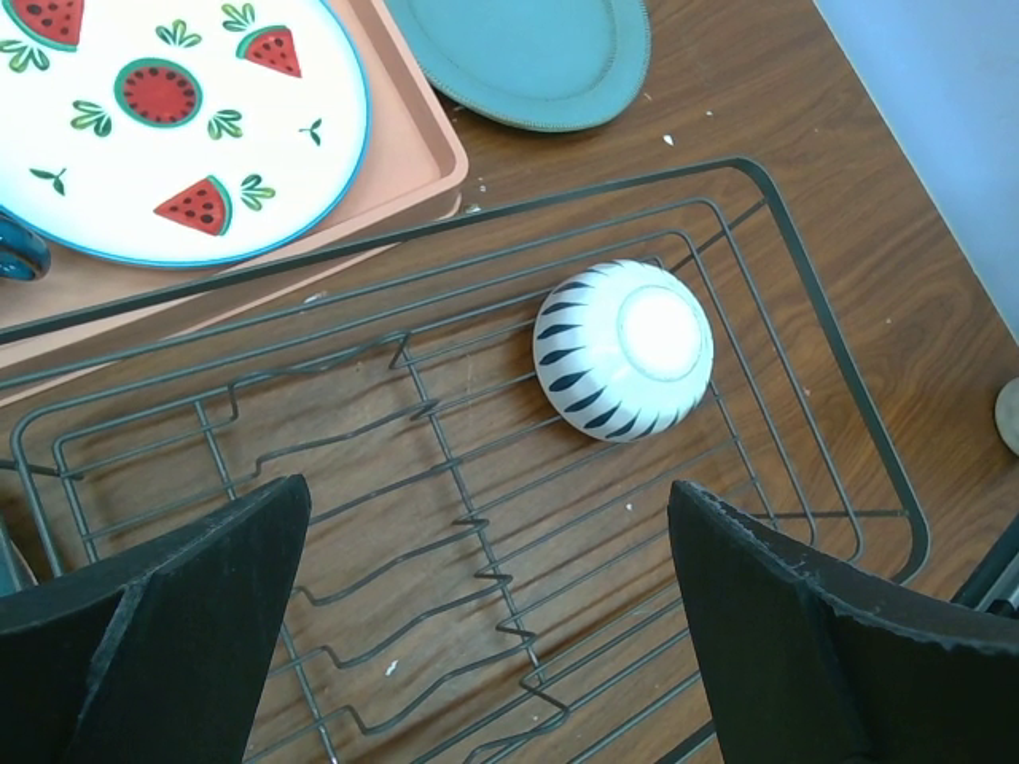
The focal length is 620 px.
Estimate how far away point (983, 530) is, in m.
0.524
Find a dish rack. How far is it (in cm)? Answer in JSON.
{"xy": [486, 608], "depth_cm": 35.2}
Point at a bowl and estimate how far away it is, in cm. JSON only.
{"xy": [624, 349], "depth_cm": 33.7}
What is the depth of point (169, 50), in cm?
32.9
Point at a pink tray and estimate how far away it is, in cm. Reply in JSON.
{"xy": [411, 175], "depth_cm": 37.7}
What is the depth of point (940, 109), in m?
0.618
